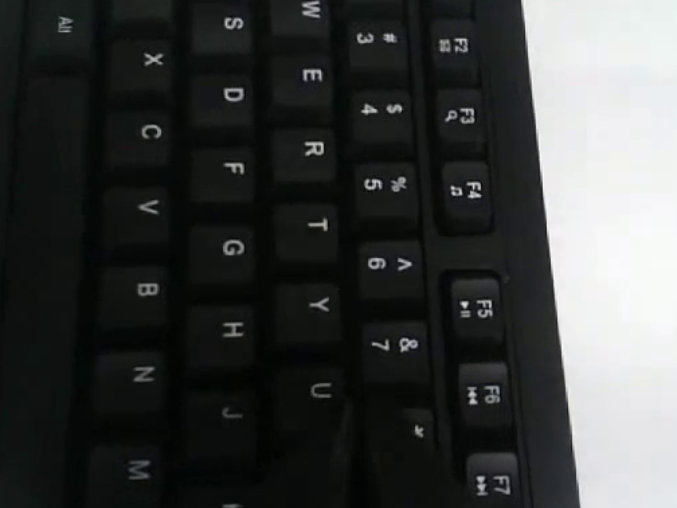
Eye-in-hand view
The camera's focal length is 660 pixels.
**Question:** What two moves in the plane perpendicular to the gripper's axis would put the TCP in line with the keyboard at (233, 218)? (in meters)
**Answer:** 0.028 meters to the left and 0.037 meters up

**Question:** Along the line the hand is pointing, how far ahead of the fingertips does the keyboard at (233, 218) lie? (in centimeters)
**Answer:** Approximately 4.8 centimeters

